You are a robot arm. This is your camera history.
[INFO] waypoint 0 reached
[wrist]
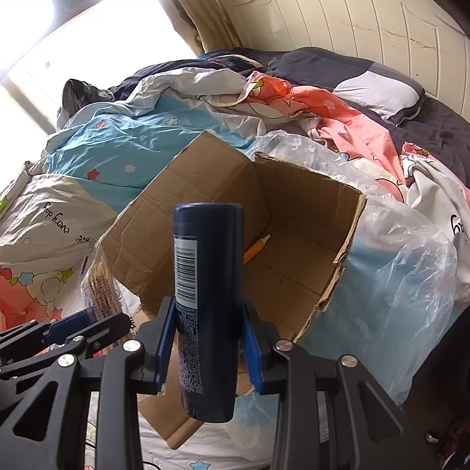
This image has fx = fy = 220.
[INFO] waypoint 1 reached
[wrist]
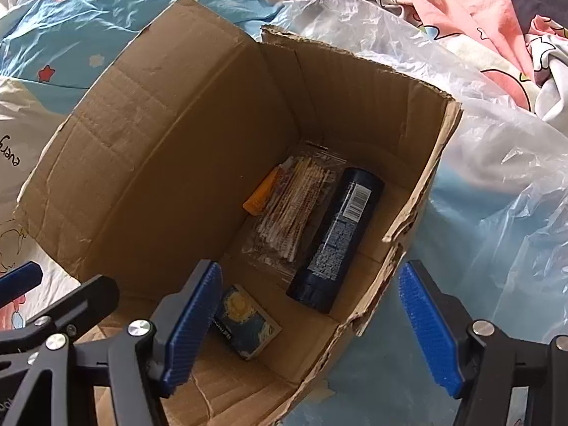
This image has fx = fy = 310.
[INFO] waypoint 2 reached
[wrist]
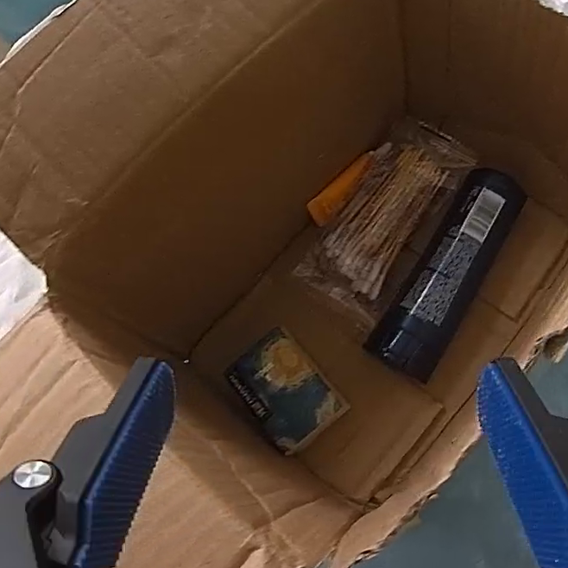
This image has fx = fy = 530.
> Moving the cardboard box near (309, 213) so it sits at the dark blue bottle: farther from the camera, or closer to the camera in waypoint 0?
Closer.
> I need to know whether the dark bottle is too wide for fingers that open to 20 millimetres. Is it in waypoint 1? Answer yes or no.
Yes.
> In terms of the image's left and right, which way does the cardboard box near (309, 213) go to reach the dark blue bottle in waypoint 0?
Left.
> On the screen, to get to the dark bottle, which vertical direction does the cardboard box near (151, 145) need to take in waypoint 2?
Down.
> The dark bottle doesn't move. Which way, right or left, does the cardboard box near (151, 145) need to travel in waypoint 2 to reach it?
Right.
